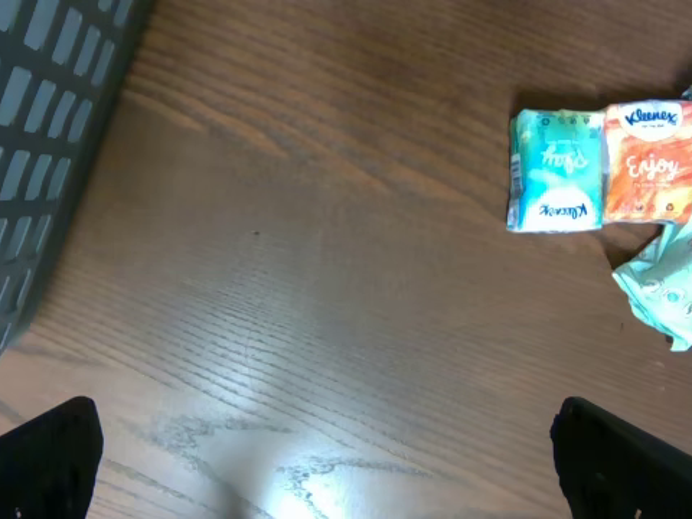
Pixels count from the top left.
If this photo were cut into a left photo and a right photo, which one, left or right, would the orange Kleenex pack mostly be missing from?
left
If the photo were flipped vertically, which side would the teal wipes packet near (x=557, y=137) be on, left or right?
right
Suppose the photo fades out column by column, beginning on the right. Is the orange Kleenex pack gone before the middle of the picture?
yes
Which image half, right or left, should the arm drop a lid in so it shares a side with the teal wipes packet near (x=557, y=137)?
right
